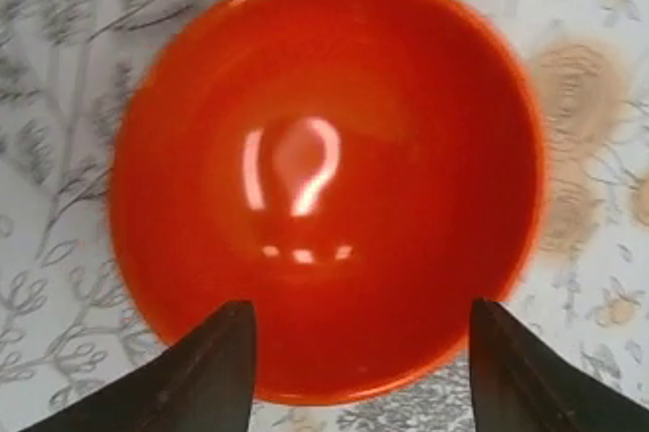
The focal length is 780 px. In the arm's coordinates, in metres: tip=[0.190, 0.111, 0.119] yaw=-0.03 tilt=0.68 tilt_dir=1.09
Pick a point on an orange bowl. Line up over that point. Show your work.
Orange bowl: at (330, 156)
Where the gripper would land: (264, 204)
Error right in the image ≈ 0.021 m
Error up in the image ≈ 0.014 m
Image right, in the arm's axes = (cos(yaw), sin(yaw)) = (cos(-0.03), sin(-0.03)) = (1.000, -0.030)
Image up, in the arm's axes = (-sin(yaw), cos(yaw)) = (0.030, 1.000)
Move = error right · image right + error up · image up = 0.021 · (1.000, -0.030) + 0.014 · (0.030, 1.000) = (0.021, 0.013) m
New position = tip + move = (0.190, 0.111) + (0.021, 0.013) = (0.211, 0.124) m
Distance to move = √(0.021² + 0.013²) = 0.025 m
Lined up before moving (within 0.02 m)? 0.025 ≥ 0.02, so no
